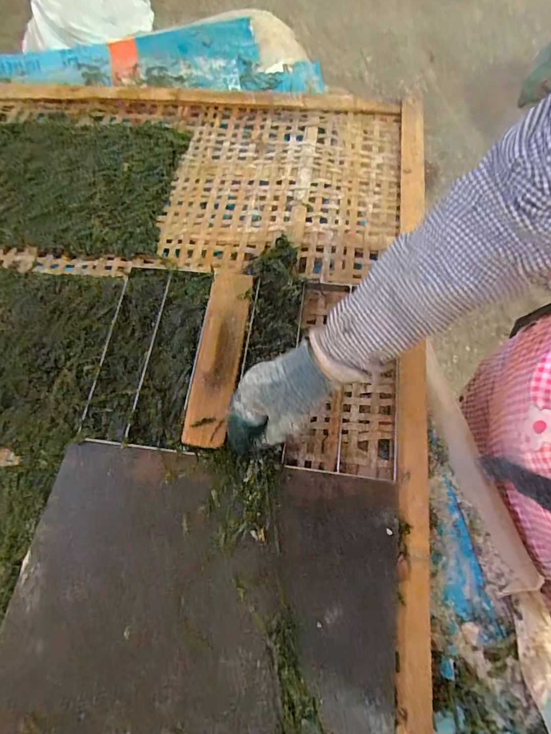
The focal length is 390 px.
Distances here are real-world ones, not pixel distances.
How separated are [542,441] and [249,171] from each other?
544 mm

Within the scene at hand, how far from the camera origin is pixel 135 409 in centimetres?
45.9

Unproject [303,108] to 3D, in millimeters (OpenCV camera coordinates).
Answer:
(46, -436, 673)

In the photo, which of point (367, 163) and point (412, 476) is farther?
point (367, 163)

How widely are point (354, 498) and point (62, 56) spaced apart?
36.49 inches

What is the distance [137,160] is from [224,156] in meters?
0.137

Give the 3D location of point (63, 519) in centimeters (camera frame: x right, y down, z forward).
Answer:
(-22.6, 16.2, 40.9)

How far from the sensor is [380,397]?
1.566 feet

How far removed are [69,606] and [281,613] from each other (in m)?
0.207

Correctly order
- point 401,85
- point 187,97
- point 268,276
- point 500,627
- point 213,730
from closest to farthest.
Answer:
point 213,730 < point 500,627 < point 268,276 < point 187,97 < point 401,85

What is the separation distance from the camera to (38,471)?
0.437 meters

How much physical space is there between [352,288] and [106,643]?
47.8 centimetres

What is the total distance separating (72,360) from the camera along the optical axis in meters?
0.491

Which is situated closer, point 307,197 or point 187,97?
point 307,197

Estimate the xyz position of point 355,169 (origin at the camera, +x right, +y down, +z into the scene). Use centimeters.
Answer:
(12.5, -30.8, 62.2)

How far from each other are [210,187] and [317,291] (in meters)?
0.250

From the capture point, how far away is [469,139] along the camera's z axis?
1.683 m

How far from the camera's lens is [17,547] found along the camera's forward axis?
40.2 cm

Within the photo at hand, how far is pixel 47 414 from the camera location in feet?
1.532

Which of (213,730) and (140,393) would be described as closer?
(213,730)

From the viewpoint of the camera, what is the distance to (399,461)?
427mm

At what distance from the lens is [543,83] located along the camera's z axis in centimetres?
131.2

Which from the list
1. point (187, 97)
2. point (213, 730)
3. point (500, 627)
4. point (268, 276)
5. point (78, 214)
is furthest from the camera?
point (187, 97)
